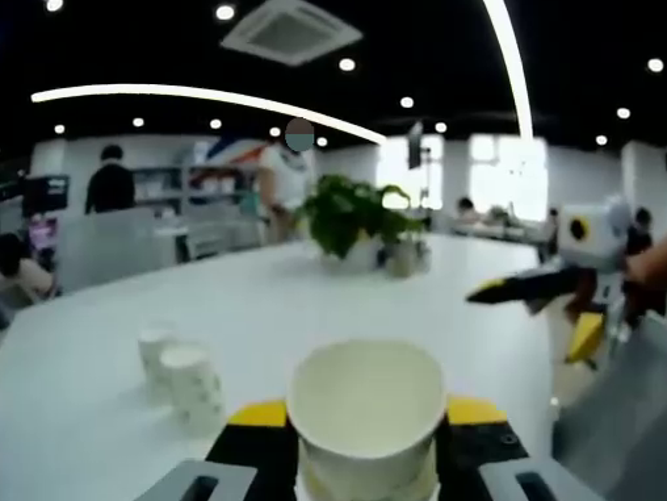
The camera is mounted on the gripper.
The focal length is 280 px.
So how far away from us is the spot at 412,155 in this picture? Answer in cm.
about 216.7 cm

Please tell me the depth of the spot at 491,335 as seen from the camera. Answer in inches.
about 16.6 in

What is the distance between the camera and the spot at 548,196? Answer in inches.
about 161.5 in

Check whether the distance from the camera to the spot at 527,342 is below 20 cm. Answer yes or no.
no

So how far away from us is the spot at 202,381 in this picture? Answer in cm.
about 22.2 cm

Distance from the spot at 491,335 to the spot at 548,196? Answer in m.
about 5.403 m

